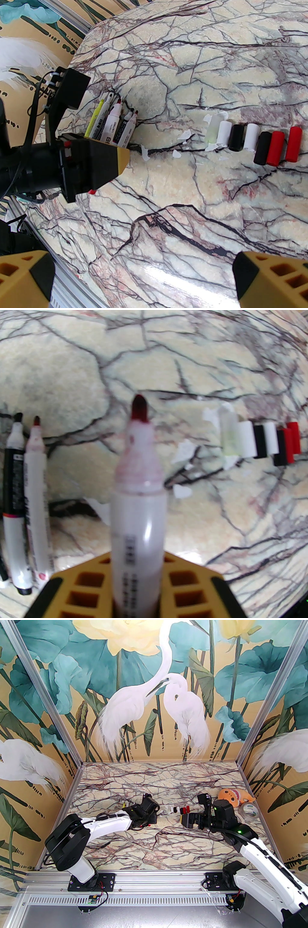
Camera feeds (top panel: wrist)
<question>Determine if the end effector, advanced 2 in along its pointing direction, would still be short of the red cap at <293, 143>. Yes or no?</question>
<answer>yes</answer>
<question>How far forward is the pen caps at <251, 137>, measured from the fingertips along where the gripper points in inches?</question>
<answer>The pen caps at <251, 137> is 6.0 in ahead.</answer>
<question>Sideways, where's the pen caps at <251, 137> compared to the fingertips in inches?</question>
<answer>That's 4.8 in to the right.</answer>
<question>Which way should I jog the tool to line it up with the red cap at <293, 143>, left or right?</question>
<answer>Right for the red cap at <293, 143>.</answer>
